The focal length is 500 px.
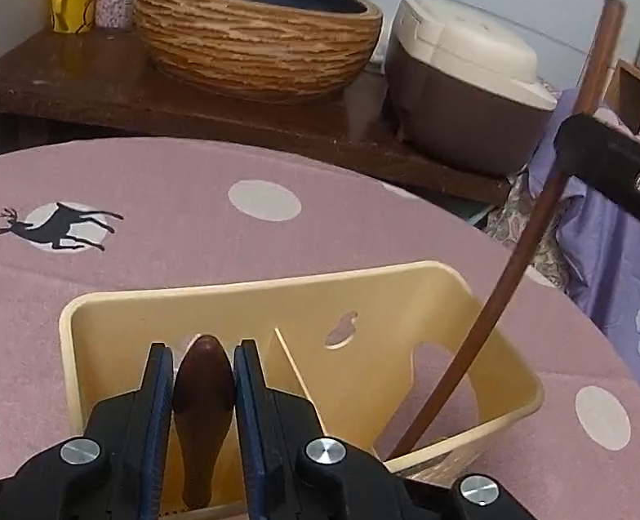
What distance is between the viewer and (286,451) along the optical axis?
83mm

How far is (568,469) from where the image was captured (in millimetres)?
330

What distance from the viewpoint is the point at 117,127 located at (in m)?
0.596

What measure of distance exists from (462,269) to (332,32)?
345mm

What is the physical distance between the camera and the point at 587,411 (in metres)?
0.381

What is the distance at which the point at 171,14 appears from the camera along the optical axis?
22.56 inches

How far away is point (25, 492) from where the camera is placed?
0.059 meters

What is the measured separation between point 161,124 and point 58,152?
16.7cm

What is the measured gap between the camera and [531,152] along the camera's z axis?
0.682 metres

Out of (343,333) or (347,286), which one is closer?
(347,286)

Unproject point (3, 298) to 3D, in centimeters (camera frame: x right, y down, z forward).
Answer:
(-22.0, 3.0, 30.1)

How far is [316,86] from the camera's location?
26.25 inches

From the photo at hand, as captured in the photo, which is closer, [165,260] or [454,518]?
[454,518]

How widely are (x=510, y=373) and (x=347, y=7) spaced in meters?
0.783

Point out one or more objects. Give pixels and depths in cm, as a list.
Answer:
- utensil basket (397,313): 20.1 cm

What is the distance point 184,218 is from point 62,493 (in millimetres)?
384

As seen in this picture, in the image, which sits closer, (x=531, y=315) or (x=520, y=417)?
(x=520, y=417)

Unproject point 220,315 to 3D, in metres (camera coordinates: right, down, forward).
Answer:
(-0.032, 0.018, 0.158)
